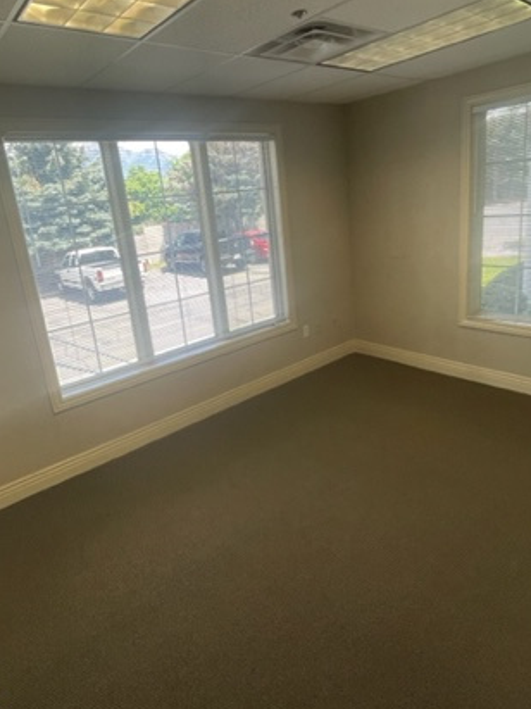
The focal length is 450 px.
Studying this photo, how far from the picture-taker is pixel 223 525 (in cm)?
249

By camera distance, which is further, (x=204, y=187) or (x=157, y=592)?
(x=204, y=187)

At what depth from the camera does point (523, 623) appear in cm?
182

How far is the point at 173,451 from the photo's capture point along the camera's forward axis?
3.24 metres

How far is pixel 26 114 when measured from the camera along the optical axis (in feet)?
8.16

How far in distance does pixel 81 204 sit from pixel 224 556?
89.4 inches

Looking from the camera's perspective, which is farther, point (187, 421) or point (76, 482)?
point (187, 421)

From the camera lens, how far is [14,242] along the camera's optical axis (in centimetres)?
257

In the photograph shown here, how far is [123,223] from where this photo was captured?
2997mm

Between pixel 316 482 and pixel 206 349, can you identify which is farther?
pixel 206 349

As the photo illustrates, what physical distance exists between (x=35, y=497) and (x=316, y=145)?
3.54 meters

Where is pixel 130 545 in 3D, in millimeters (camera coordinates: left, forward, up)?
(713, 2405, -993)

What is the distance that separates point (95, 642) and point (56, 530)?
2.76ft

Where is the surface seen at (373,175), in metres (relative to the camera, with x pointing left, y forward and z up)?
(-0.98, 4.01, 1.65)

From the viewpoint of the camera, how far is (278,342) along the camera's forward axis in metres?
4.08

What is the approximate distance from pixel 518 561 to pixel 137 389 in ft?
8.12

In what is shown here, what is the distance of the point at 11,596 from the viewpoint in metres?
2.15

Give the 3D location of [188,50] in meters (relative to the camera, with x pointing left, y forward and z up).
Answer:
(0.40, 2.20, 1.57)

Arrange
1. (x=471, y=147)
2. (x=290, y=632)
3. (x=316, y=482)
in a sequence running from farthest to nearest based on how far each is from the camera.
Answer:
(x=471, y=147)
(x=316, y=482)
(x=290, y=632)

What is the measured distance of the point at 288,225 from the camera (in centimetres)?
387

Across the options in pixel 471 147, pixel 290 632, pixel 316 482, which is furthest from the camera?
pixel 471 147

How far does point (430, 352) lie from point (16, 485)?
3.43 m

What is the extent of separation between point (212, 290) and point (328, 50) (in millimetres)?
1853
